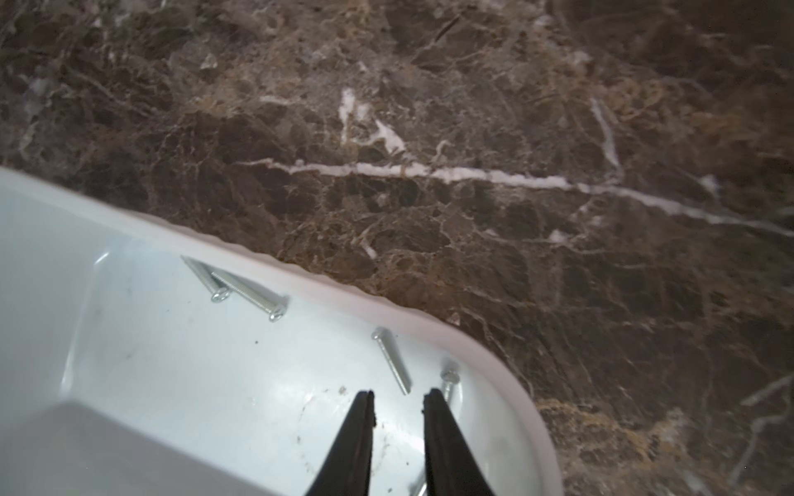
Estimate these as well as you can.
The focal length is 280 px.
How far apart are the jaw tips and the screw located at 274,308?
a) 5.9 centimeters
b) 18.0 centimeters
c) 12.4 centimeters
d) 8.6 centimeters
d
